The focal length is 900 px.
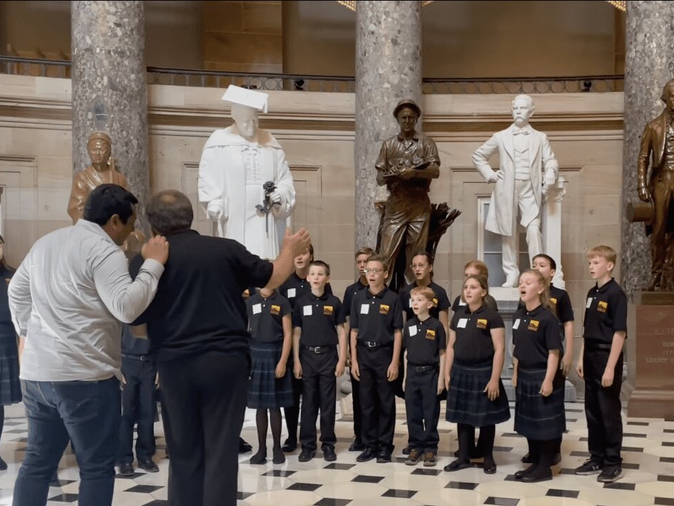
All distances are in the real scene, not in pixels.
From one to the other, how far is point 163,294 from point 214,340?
288 mm

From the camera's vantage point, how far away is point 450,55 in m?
14.9

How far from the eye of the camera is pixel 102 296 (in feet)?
12.1

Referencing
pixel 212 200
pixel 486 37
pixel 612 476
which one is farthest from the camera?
pixel 486 37

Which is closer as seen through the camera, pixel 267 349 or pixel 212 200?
pixel 267 349

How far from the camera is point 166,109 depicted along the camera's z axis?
11.1 m

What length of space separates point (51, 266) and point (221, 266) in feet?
2.38

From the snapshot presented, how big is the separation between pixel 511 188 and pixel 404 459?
14.1 ft

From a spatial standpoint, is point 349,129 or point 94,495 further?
point 349,129

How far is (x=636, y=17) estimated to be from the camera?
10.8m

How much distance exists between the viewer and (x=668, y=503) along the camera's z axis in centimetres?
531

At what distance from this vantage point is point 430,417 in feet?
20.3

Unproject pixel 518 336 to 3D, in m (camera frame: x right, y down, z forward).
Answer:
(1.16, 0.54, 5.76)

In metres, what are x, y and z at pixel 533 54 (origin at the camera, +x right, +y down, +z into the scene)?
(3.22, -3.26, 14.78)

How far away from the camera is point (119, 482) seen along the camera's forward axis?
18.7 feet

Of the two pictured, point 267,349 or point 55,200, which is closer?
point 267,349

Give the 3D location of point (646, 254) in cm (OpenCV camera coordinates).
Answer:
(370, 1, 1078)

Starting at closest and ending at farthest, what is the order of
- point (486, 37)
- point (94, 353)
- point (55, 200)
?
point (94, 353) → point (55, 200) → point (486, 37)

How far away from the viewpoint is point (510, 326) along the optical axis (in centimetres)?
932

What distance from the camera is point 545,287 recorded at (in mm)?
5768

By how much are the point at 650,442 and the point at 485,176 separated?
11.2ft

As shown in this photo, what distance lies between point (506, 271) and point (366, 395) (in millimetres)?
4025

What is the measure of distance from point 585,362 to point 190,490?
126 inches
